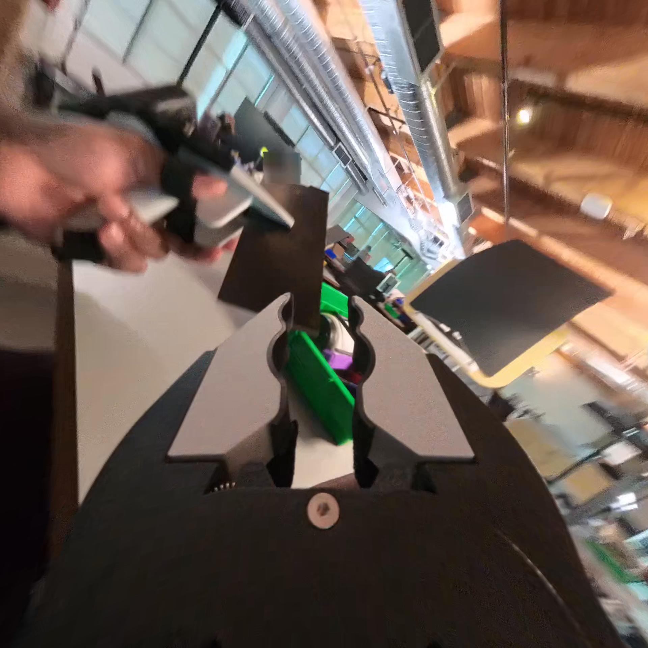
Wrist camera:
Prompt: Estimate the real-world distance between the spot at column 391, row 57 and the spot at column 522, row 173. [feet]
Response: 6.7 ft

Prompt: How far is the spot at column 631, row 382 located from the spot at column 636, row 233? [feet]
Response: 9.5 ft

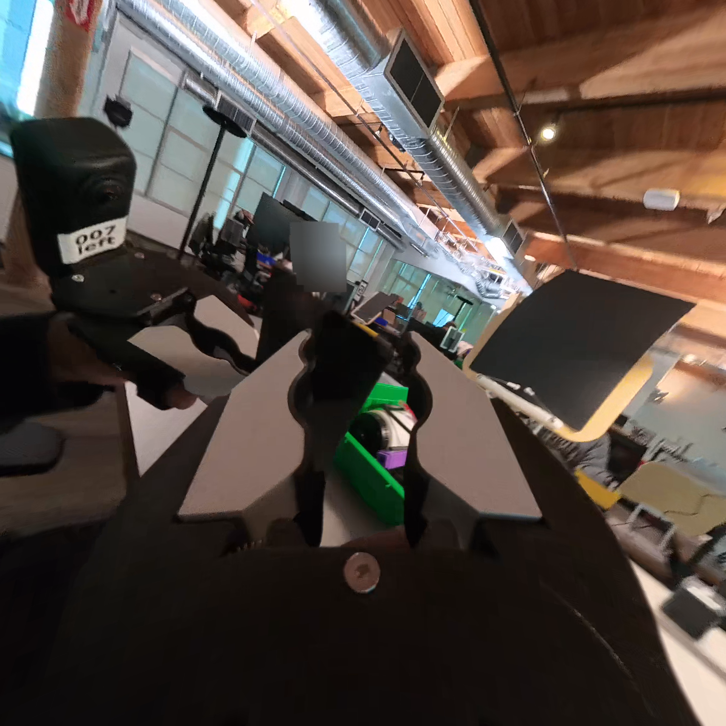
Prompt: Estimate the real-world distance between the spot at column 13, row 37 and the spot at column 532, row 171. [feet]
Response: 18.8 ft

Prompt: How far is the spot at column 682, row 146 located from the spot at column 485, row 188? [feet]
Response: 7.6 ft

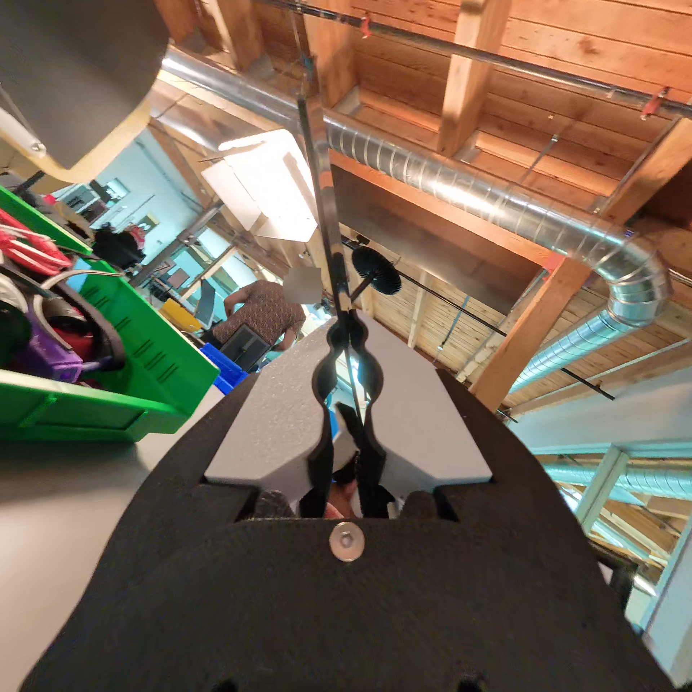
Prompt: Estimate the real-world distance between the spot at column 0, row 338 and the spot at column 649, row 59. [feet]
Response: 8.7 ft

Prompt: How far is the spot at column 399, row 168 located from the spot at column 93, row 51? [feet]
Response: 6.5 ft

